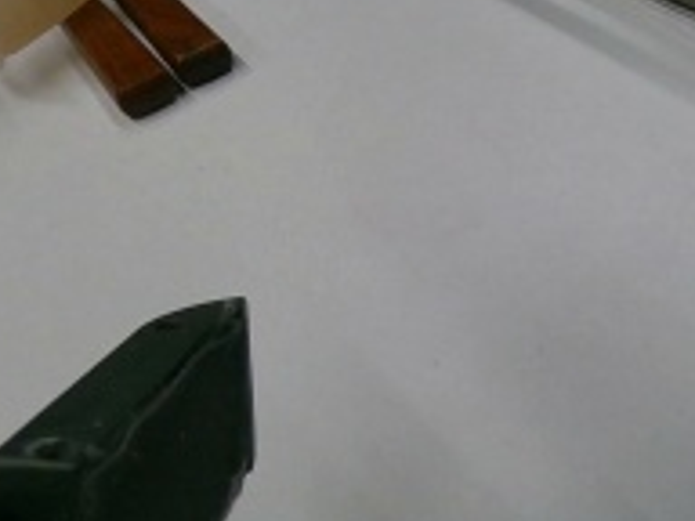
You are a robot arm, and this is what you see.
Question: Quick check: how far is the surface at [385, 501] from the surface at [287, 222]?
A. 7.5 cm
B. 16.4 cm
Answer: A. 7.5 cm

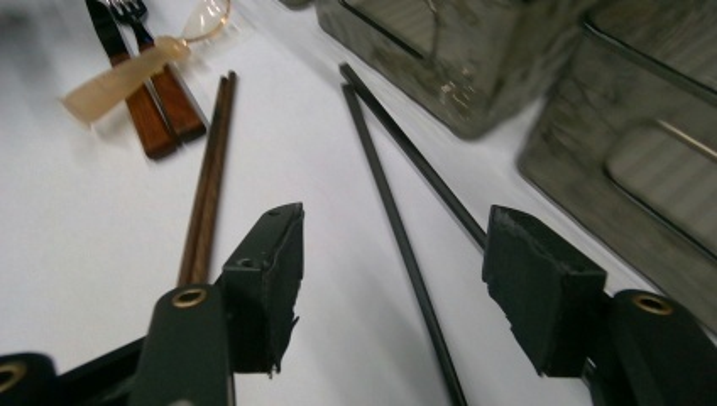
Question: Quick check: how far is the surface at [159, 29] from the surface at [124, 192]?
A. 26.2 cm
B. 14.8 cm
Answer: B. 14.8 cm

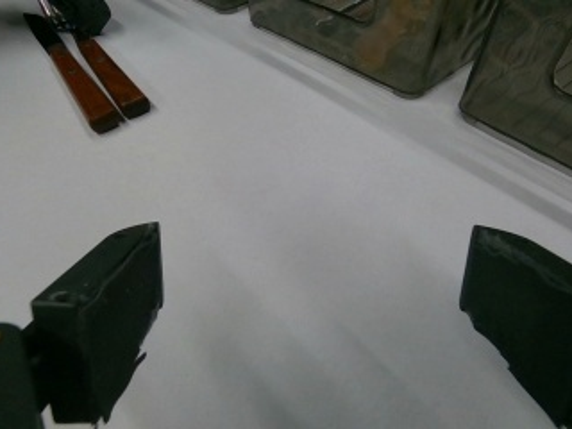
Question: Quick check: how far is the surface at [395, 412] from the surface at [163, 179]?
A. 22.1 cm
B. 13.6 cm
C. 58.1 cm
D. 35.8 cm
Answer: B. 13.6 cm

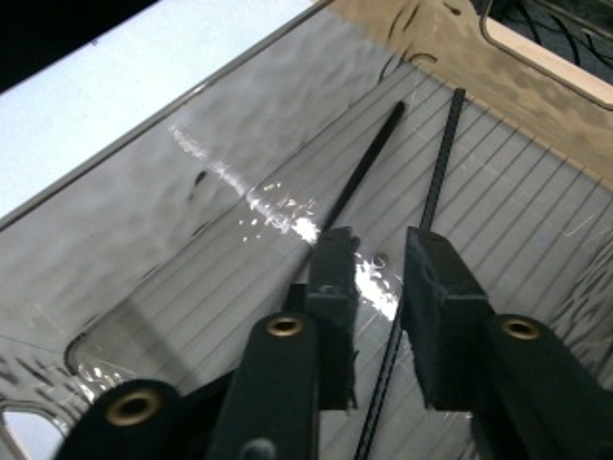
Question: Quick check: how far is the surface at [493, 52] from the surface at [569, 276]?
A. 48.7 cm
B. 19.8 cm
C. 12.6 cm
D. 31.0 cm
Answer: C. 12.6 cm

